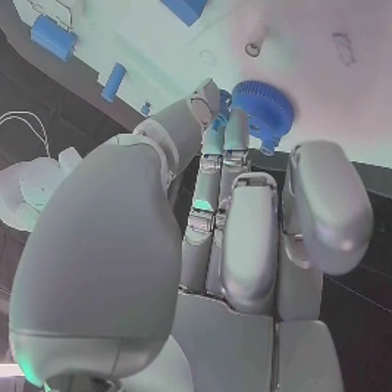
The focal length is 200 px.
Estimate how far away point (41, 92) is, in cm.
108.9
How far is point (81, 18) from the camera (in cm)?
19.3
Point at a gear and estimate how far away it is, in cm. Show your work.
Location: (260, 105)
Endpoints: (246, 81), (284, 135)
Span in pixels = √((284 − 246)² + (135 − 81)²) = 66 px
Physical span ≈ 4.6 cm
Distance from the camera = focal length × physical span ÷ span in pixels = 200 × 4.6 ÷ 66 = 13.9 cm
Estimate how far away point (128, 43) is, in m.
0.187
